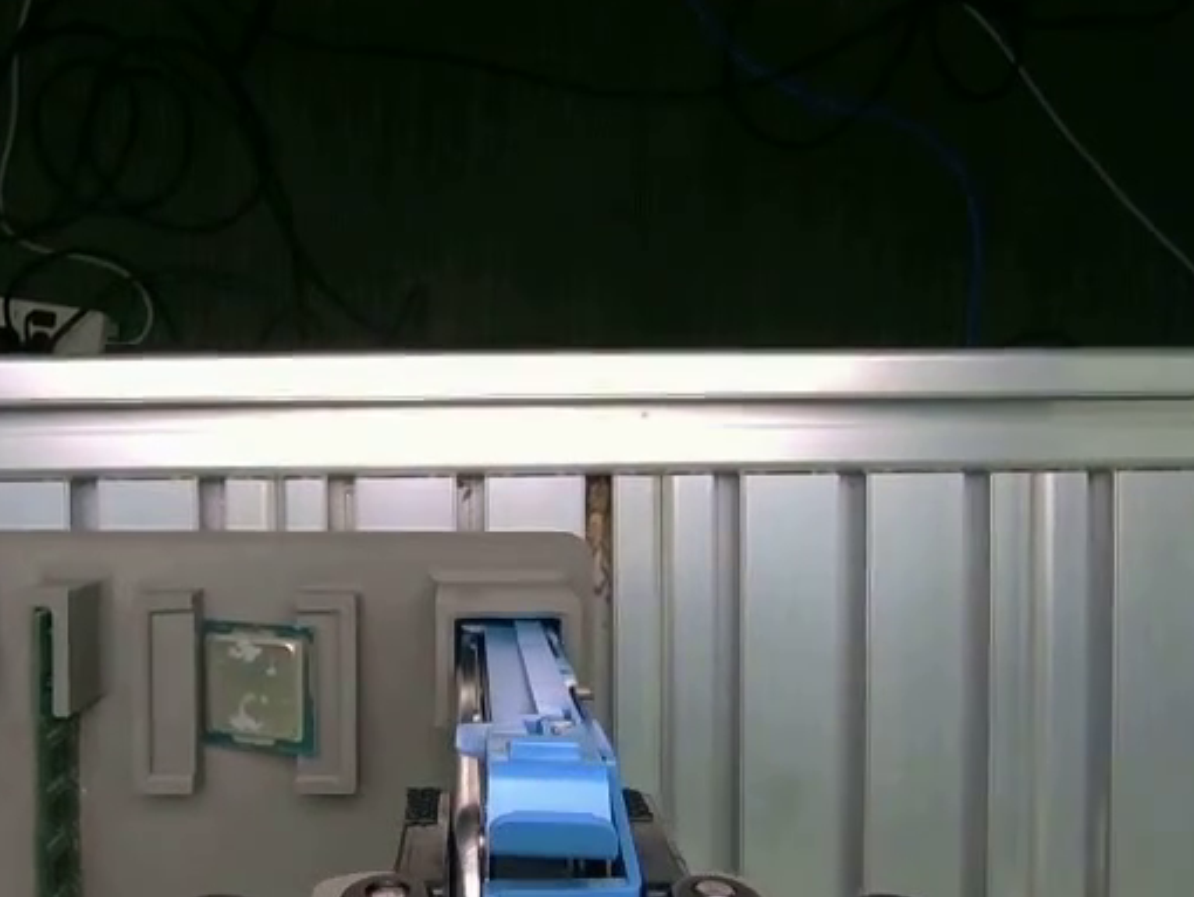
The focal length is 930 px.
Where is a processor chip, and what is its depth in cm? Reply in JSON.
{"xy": [258, 687], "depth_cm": 27.0}
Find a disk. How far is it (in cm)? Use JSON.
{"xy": [523, 678], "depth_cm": 18.4}
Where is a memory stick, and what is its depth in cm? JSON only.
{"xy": [55, 799], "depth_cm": 26.3}
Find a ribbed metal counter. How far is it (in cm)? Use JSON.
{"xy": [947, 668], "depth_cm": 29.2}
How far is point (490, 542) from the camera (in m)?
0.28
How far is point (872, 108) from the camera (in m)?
1.12
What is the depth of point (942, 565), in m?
0.29
